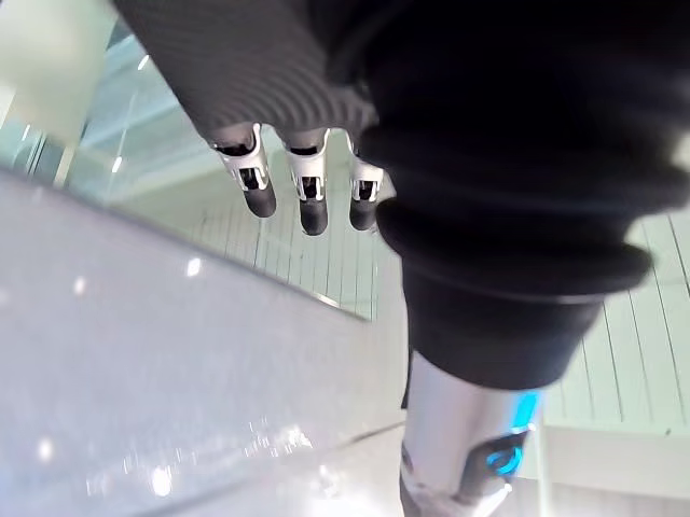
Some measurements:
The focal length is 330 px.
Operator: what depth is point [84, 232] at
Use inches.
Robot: 6.6 inches or so.
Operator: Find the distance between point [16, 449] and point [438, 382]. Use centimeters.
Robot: The distance is about 18.8 centimeters.
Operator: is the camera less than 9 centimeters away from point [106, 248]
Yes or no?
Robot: no
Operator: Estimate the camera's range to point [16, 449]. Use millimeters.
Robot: Somewhere near 141 millimeters.
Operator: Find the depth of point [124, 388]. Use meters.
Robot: Its depth is about 0.185 meters.
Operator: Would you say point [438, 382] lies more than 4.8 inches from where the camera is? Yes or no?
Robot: no
